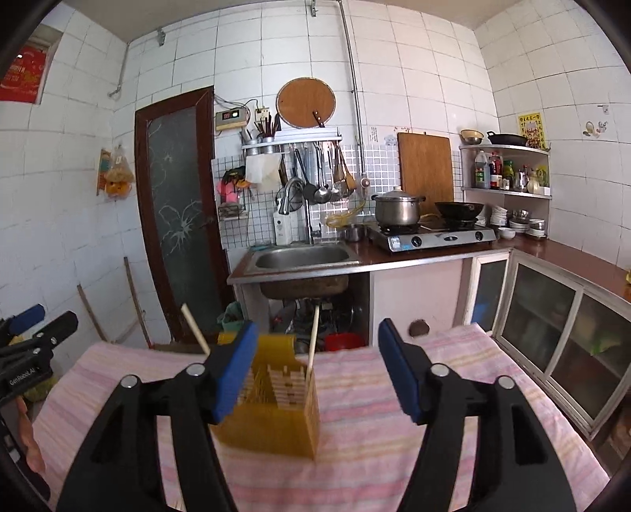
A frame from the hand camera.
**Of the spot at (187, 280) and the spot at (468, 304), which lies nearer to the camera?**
The spot at (468, 304).

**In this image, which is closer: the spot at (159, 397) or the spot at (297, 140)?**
The spot at (159, 397).

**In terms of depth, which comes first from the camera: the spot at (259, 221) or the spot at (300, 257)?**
The spot at (300, 257).

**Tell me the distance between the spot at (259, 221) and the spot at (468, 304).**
About 1.35 meters.

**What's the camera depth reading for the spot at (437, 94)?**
About 1.35 meters.

